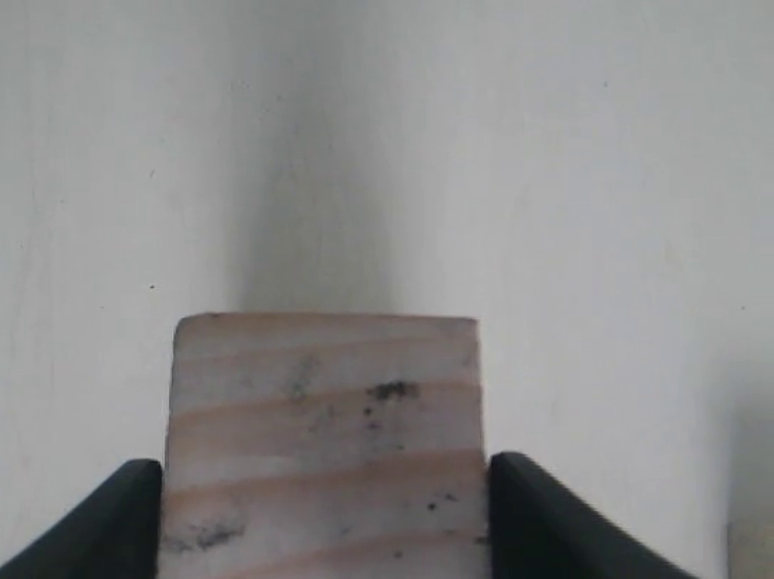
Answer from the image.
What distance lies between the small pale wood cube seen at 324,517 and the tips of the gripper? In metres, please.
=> 0.017 m
